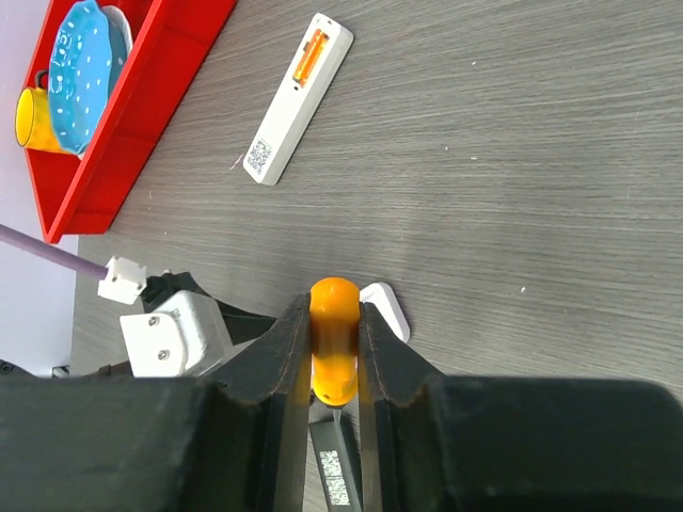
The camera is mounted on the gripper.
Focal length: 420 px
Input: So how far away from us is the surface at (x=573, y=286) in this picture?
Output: 9.3 inches.
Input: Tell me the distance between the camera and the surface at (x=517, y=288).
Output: 10.1 inches.
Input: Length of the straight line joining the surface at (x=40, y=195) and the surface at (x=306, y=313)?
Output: 25.6 inches.
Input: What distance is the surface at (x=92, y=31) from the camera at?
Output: 21.6 inches.
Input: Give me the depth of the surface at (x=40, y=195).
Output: 23.7 inches.
